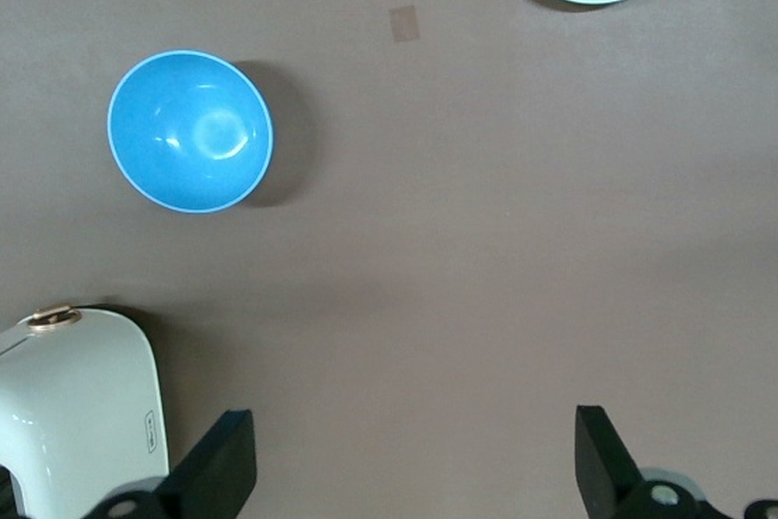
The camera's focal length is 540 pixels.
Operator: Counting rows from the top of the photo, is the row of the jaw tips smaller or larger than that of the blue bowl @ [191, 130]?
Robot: The row number is larger for the jaw tips.
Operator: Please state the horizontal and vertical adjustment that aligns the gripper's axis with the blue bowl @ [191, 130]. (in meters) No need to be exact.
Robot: You'd move 0.23 meters left and 0.11 meters up.
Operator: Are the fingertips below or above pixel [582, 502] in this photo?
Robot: In the photo, the fingertips are above pixel [582, 502].
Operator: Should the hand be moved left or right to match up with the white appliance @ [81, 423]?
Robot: It's left for the white appliance @ [81, 423].
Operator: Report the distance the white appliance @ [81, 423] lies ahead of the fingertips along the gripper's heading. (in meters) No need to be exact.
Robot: Close to 0.26 meters.
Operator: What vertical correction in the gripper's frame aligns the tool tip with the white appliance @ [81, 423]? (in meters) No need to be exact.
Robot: Move 0.13 meters down.
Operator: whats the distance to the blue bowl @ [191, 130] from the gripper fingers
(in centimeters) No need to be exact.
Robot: Roughly 43 centimeters.
